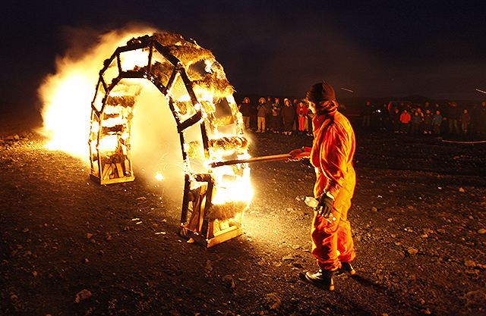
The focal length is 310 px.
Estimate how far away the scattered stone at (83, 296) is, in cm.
372.7
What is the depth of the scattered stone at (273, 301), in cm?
387.3
